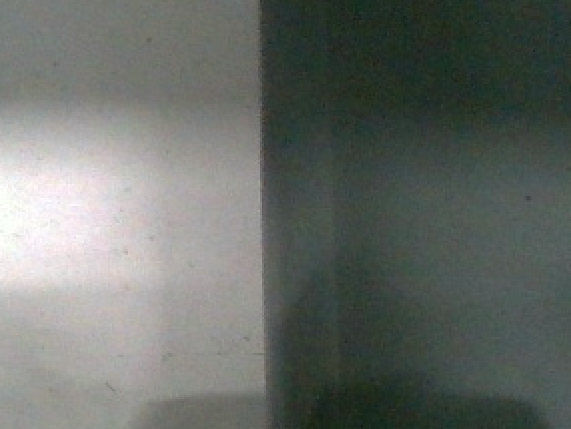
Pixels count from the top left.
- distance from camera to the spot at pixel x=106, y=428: 10.2 cm.
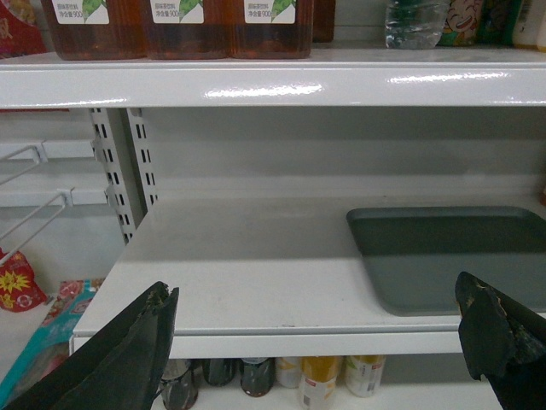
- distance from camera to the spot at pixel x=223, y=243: 56.1 cm.
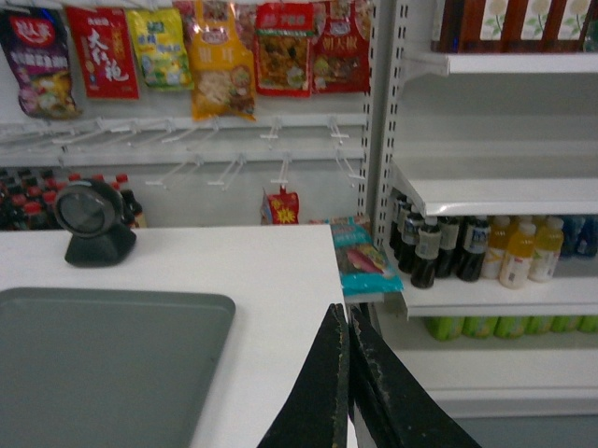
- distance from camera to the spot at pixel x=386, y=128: 107.6 cm.
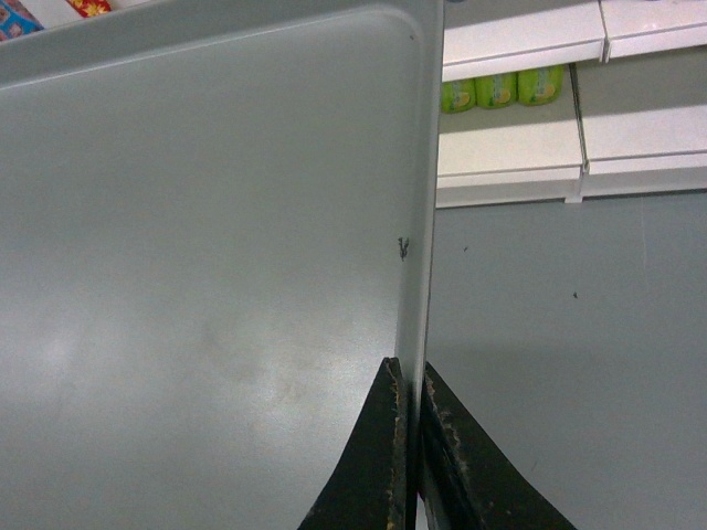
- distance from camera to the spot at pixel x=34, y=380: 14.3 cm.
